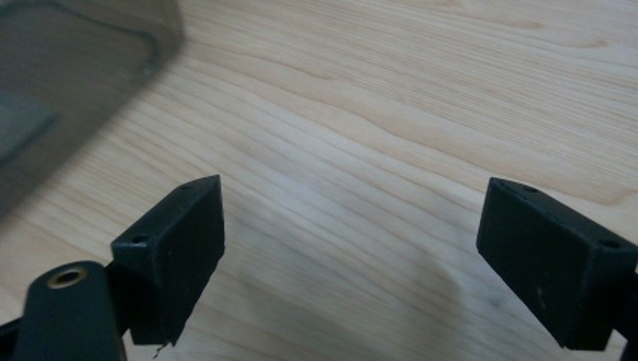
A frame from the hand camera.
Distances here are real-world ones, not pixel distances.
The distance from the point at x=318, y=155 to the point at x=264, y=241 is 0.042 m.
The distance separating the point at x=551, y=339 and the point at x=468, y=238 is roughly 0.038 m.
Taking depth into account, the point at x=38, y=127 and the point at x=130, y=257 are 0.126 m apart.
